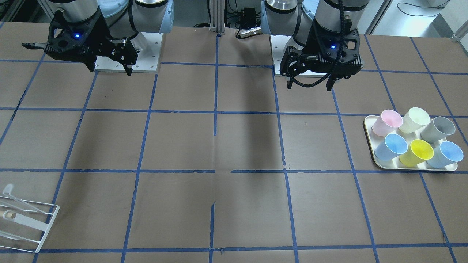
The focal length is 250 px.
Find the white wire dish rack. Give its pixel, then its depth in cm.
(13, 217), 59.7 cm
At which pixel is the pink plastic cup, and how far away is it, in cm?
(389, 119), 93.6 cm
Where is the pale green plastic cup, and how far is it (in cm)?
(416, 118), 93.6 cm
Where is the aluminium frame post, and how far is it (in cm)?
(216, 7), 108.9 cm
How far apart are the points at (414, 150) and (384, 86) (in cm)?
34.8
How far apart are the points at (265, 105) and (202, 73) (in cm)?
30.2
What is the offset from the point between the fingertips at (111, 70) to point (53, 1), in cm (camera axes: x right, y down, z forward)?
0.6, -6.2, -20.9
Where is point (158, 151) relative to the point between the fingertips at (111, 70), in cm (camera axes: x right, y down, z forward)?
4.0, 21.6, 25.4
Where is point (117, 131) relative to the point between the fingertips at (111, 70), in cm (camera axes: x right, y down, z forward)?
-11.7, 14.7, 28.5
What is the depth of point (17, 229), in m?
0.73
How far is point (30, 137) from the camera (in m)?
0.88
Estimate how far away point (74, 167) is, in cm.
83.5
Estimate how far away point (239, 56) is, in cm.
112.2
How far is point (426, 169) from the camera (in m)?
0.89
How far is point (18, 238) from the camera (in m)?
0.70
